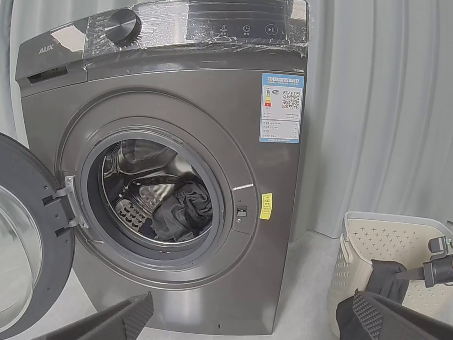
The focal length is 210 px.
[request] Who is nearer to the camera, the blue-and-white label at (283,91) or the basket at (370,236)?
A: the basket
B: the blue-and-white label
[reply] B
[request] Quick question, how long is the blue-and-white label at (283,91)?
A: 2.1 inches
B: 1.0 inches
C: 4.3 inches
[reply] C
[request] Which has the lower depth value, the garment at (382,282) or the washing machine at (154,179)?
A: the washing machine
B: the garment
[reply] B
